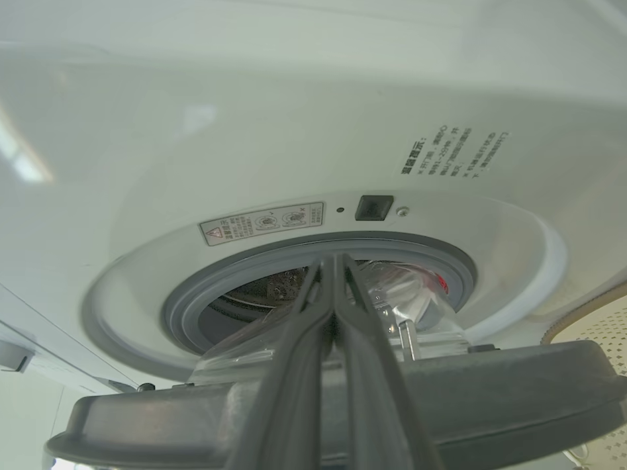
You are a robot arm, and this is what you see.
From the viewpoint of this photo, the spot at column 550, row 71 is 14 cm away.
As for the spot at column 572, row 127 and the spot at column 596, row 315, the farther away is the spot at column 596, row 315.
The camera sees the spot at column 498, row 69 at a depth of 14 cm.
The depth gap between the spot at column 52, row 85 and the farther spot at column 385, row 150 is 4 cm.
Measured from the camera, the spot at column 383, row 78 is 14 cm away.
